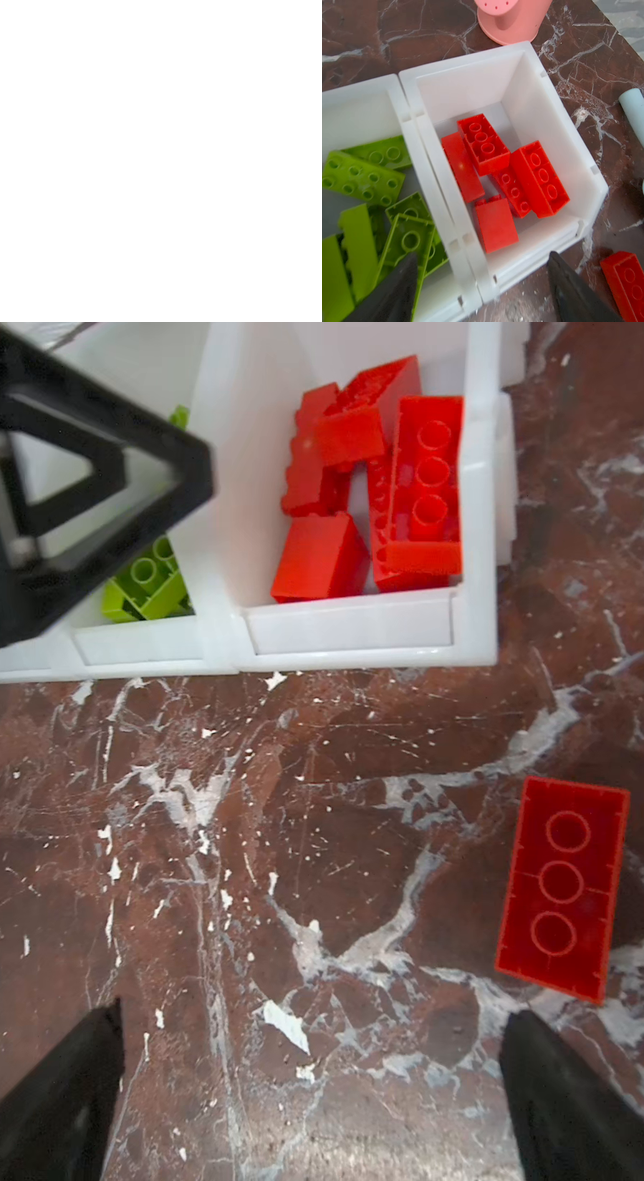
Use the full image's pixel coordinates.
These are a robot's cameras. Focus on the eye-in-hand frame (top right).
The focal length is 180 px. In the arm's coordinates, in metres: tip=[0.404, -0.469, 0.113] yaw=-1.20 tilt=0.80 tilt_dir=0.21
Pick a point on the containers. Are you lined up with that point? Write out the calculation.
Containers: pixel (537, 111)
Going straight down, the gripper lands at: (475, 257)
Error right in the picture ≈ 0.063 m
Error up in the picture ≈ 0.115 m
Picture right, in the arm's axes = (cos(yaw), sin(yaw)) = (cos(-1.20), sin(-1.20)) = (0.362, -0.932)
Picture up, in the arm's axes = (-sin(yaw), cos(yaw)) = (0.932, 0.362)
Move = error right × picture right + error up × picture up = 0.063 × (0.362, -0.932) + 0.115 × (0.932, 0.362) = (0.130, -0.017) m
Target = tip + move = (0.404, -0.469) + (0.130, -0.017) = (0.534, -0.486) m
Distance to move = √(0.130² + (-0.017)²) = 0.131 m
Lined up (within 0.02 m)? 0.131 ≥ 0.02, so no
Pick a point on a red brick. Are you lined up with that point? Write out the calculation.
Red brick: pixel (494, 222)
Going straight down, the gripper lands at: (475, 257)
Error right in the picture ≈ 0.023 m
Error up in the picture ≈ 0.019 m
Picture right, in the arm's axes = (cos(yaw), sin(yaw)) = (cos(-1.20), sin(-1.20)) = (0.362, -0.932)
Picture up, in the arm's axes = (-sin(yaw), cos(yaw)) = (0.932, 0.362)
Move = error right × picture right + error up × picture up = 0.023 × (0.362, -0.932) + 0.019 × (0.932, 0.362) = (0.026, -0.015) m
Target = tip + move = (0.404, -0.469) + (0.026, -0.015) = (0.430, -0.484) m
Distance to move = √(0.026² + (-0.015)²) = 0.030 m
Lined up (within 0.02 m)? 0.030 ≥ 0.02, so no
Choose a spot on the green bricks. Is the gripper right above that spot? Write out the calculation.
Green bricks: pixel (361, 178)
Going straight down, the gripper lands at: (475, 257)
Error right in the picture ≈ -0.096 m
Error up in the picture ≈ 0.054 m
Picture right, in the arm's axes = (cos(yaw), sin(yaw)) = (cos(-1.20), sin(-1.20)) = (0.362, -0.932)
Picture up, in the arm's axes = (-sin(yaw), cos(yaw)) = (0.932, 0.362)
Move = error right × picture right + error up × picture up = -0.096 × (0.362, -0.932) + 0.054 × (0.932, 0.362) = (0.016, 0.109) m
Target = tip + move = (0.404, -0.469) + (0.016, 0.109) = (0.420, -0.360) m
Distance to move = √(0.016² + 0.109²) = 0.110 m
Lined up (within 0.02 m)? 0.110 ≥ 0.02, so no
